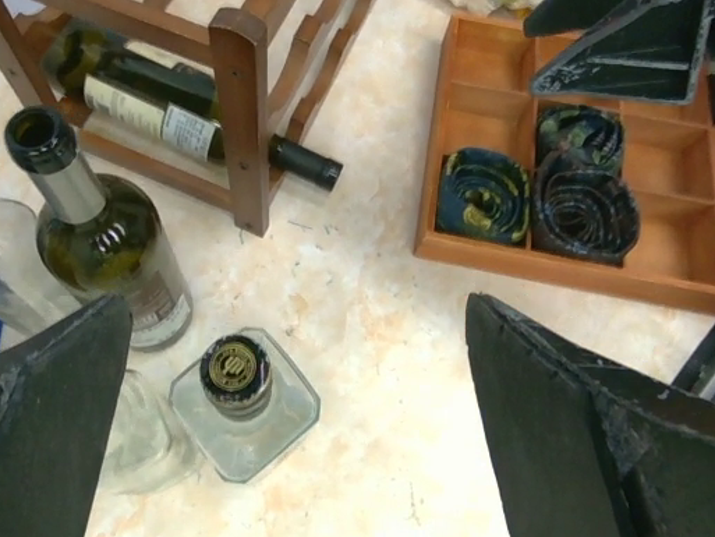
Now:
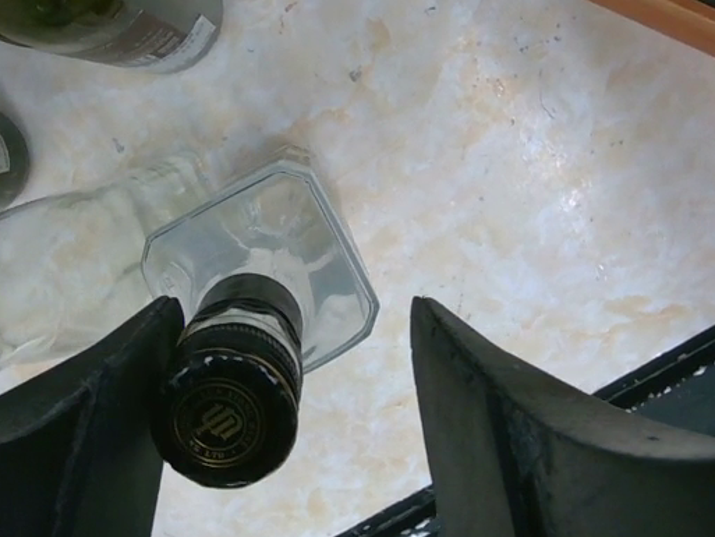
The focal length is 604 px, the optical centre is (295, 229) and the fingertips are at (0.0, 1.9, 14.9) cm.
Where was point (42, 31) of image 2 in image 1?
[102, 280]
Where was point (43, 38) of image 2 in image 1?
[101, 285]
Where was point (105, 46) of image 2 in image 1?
[133, 294]
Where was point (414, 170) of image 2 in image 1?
[347, 390]
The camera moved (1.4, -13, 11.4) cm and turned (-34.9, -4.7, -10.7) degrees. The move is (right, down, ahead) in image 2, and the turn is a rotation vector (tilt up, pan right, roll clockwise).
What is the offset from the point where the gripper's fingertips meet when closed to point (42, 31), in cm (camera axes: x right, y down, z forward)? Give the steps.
In image 1: (102, 280)
Lens distortion: small
Corrected for the turn = (102, 280) rotated by (34.9, 4.7, 10.7) degrees = (161, -156)
Disparity in y = -156 - 31 = -187 px
Pixels from centre = -156 - 229 = -385 px
Depth = (focal length × move down - pixels from centre × move ahead) / disparity = (604 × (-13) - (-385) × 11.4) / (-187) = (-7852 - (-4389)) / (-187) = -3463 / (-187) = 18.5 cm
Right of the camera = (x - centre x) × depth / focal length = (42 - 295) × 18.5 / 604 = -7.7 cm
Down from the camera = (y - centre y) × depth / focal length = (31 - 229) × 18.5 / 604 = -6.1 cm
Offset = (right, down, depth) - fingertips = (-7.7, -6.1, 18.5) - (0.0, 1.9, 14.9) = (-7.7, -8.0, 3.6) cm
Would closing now pinch that exact spot? no
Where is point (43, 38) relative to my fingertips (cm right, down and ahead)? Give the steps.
In image 1: (101, 285)
Lens distortion: small
Corrected for the turn = (101, 285) rotated by (34.9, 4.7, 10.7) degrees = (159, -149)
Disparity in y = -149 - 38 = -187 px
Pixels from centre = -149 - 229 = -378 px
Depth = (focal length × move down - pixels from centre × move ahead) / disparity = (604 × (-13) - (-378) × 11.4) / (-187) = (-7852 - (-4309.2)) / (-187) = -3542.8 / (-187) = 18.9 cm
Right of the camera = (x - centre x) × depth / focal length = (43 - 295) × 18.9 / 604 = -7.9 cm
Down from the camera = (y - centre y) × depth / focal length = (38 - 229) × 18.9 / 604 = -6.0 cm
Offset = (right, down, depth) - fingertips = (-7.9, -6.0, 18.9) - (0.0, 1.9, 14.9) = (-7.9, -7.9, 4.0) cm
Would closing now pinch that exact spot? no
